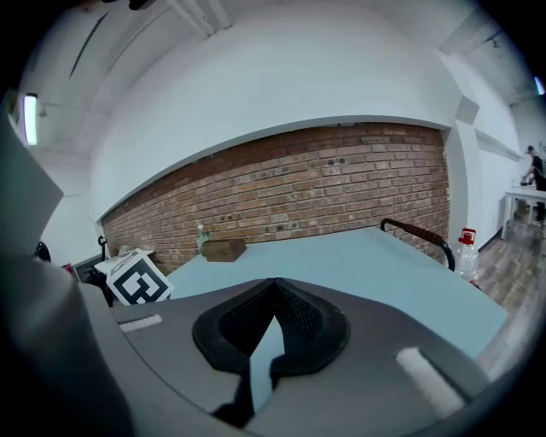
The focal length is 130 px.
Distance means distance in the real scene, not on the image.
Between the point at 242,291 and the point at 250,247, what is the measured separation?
73.9 cm

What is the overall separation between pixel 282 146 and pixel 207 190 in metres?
0.59

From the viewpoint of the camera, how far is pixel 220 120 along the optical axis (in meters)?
0.62

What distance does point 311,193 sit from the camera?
0.74 meters

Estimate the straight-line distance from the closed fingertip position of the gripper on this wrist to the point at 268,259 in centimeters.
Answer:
51.2

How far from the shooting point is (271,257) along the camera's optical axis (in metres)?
0.61

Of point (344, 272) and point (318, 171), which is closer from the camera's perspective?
point (344, 272)

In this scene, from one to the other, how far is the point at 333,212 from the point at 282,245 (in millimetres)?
363

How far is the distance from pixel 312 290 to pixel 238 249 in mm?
654

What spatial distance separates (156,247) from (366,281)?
5.652 feet

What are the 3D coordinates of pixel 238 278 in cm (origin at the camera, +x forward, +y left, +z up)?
(47.5, 14.5, -24.8)

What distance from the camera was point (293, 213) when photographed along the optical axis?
2.567ft

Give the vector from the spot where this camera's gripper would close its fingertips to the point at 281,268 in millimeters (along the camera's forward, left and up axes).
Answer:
(397, -37, -159)

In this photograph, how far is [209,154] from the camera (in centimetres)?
76.5

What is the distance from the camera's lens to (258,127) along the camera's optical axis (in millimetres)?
599

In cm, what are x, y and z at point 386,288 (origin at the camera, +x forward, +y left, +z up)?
(26.1, -31.1, -19.8)

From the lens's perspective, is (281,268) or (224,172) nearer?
(281,268)

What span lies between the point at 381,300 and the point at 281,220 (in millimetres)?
637

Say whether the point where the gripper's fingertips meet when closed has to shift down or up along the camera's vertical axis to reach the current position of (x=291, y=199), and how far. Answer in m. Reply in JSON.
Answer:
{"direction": "up", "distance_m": 0.158}

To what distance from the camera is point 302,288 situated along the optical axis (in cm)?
8.5

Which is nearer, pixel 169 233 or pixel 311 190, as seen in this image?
pixel 311 190

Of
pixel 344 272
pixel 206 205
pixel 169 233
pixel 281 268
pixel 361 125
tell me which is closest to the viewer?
pixel 344 272

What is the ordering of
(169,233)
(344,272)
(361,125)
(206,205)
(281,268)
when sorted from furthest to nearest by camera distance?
1. (169,233)
2. (206,205)
3. (361,125)
4. (281,268)
5. (344,272)

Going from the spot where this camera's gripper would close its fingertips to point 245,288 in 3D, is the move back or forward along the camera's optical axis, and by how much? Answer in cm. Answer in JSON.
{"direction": "back", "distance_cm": 2.1}

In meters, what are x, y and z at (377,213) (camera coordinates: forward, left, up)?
(0.689, -0.651, 0.018)

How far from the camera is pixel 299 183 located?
74.6 cm

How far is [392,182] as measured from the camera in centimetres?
63.7
